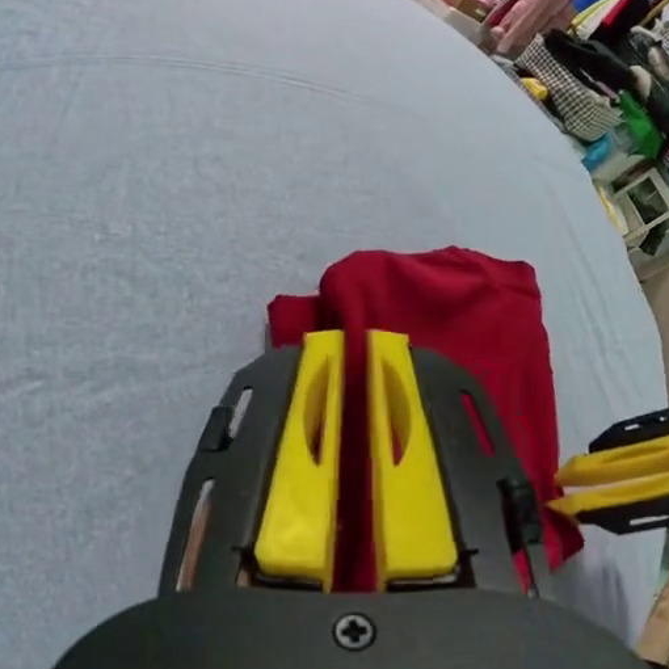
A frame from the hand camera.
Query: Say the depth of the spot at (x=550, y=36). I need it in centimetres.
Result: 99.7
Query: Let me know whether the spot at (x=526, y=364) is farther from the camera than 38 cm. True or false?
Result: False
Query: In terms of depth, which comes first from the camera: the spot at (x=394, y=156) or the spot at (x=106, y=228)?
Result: spot at (x=106, y=228)
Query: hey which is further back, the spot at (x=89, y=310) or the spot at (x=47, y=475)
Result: spot at (x=89, y=310)
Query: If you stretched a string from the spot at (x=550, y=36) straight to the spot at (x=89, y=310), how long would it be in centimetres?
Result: 170.0
